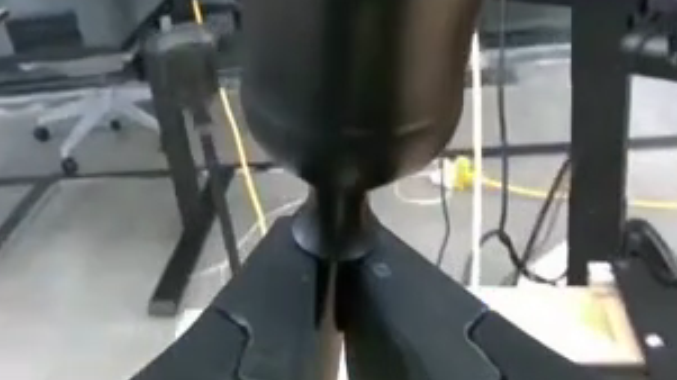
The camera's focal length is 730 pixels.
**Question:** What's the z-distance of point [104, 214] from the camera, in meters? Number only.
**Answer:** 2.46

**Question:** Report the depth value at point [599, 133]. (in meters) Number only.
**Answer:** 1.03

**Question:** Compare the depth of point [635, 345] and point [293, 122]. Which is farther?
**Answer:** point [635, 345]

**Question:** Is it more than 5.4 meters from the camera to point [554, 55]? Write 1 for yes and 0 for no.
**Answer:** 0

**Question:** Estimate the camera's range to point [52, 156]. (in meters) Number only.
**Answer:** 2.89

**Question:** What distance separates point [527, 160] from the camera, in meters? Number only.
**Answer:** 2.50

